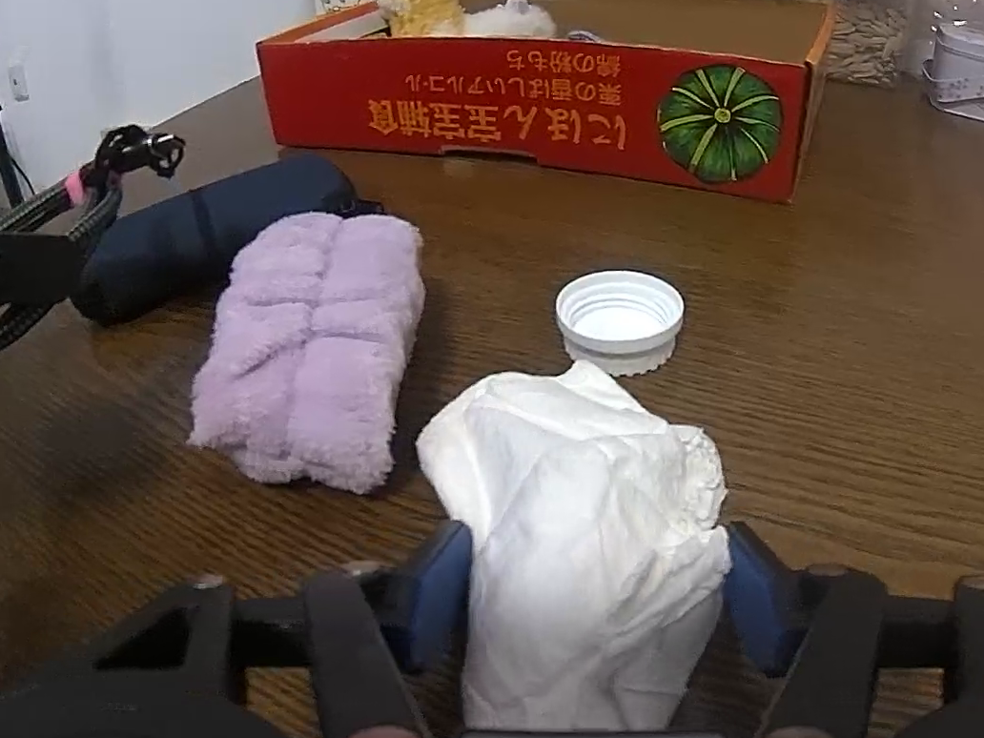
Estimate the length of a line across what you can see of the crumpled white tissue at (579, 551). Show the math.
True size ≈ 4.5 cm
Edge pixels: (472, 569), (724, 527)
Size in the image = √((724 - 472)² + (569 - 527)²) = 255 px
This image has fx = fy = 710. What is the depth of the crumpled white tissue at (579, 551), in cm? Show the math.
Depth = focal length × true size / size in the image = 710 × 4.5 / 255 = 12.5 cm
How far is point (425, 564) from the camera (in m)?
0.10
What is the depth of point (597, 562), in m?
0.12
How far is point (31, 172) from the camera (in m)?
1.28
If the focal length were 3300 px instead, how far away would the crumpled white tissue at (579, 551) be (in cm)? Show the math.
Depth = focal length × true size / size in the image = 3300 × 4.5 / 255 = 58.2 cm
